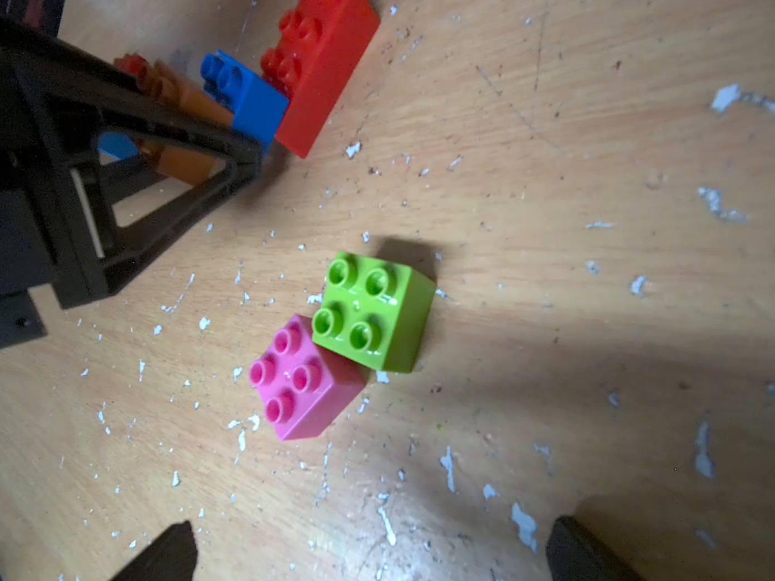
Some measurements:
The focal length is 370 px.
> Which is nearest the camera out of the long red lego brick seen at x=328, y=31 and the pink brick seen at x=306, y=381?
the pink brick
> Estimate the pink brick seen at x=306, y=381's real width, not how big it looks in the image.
35 millimeters
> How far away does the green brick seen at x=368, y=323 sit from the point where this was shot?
112 millimeters
